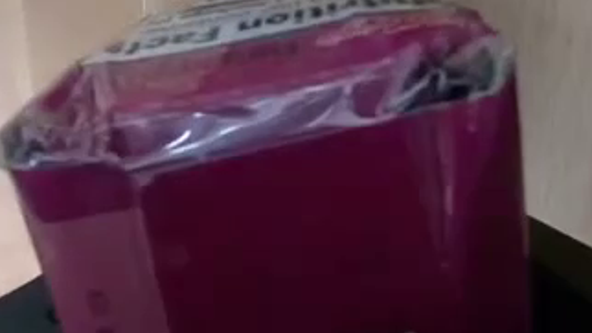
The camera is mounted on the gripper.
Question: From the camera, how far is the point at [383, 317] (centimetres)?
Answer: 6 cm

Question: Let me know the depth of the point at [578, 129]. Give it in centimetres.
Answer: 16 cm

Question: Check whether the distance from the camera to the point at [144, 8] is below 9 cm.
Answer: No

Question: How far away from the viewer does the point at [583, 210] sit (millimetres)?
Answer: 169 mm

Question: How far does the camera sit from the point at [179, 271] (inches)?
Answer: 2 in

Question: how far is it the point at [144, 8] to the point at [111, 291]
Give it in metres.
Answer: 0.17 m

